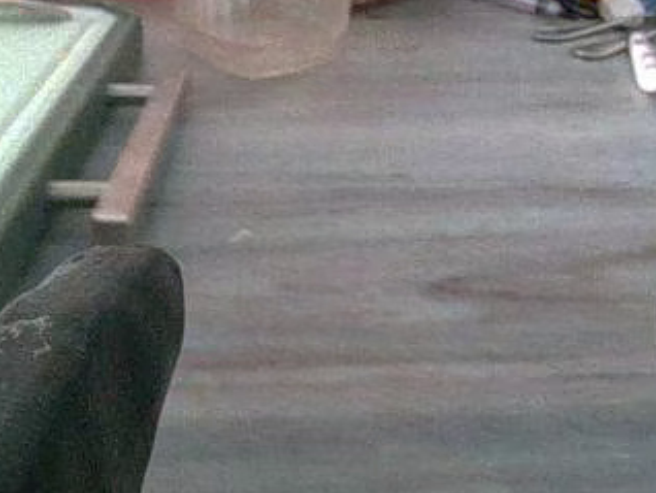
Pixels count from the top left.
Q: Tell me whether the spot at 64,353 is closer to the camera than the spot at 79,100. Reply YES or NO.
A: YES
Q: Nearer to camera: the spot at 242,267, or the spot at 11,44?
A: the spot at 242,267
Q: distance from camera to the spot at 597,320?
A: 27 centimetres
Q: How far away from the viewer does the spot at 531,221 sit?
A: 32 centimetres
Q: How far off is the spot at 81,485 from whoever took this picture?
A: 7 centimetres
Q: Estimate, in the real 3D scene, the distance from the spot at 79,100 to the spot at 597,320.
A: 22 centimetres
